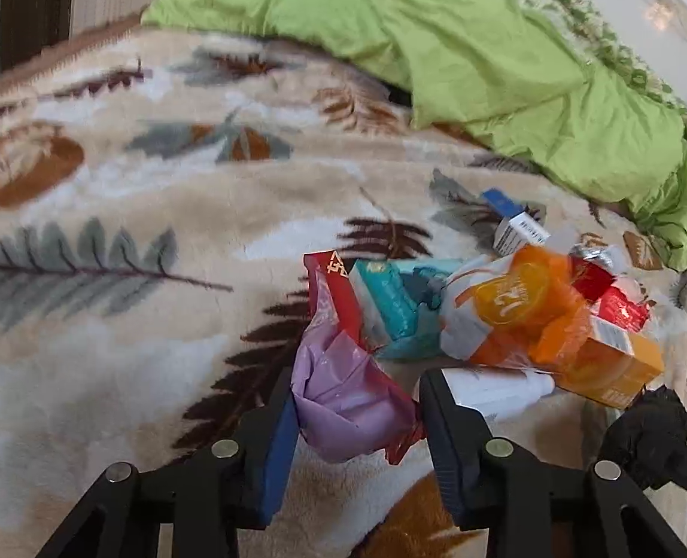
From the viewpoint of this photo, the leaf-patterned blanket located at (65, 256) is 5.8 inches away.
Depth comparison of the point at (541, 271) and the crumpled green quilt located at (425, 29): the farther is the crumpled green quilt located at (425, 29).
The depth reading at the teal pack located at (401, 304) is 6.8 inches.
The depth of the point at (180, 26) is 16.3 inches.
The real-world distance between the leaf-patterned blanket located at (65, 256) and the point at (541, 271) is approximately 8.6 inches.
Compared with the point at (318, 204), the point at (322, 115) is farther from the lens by 4.5 inches.
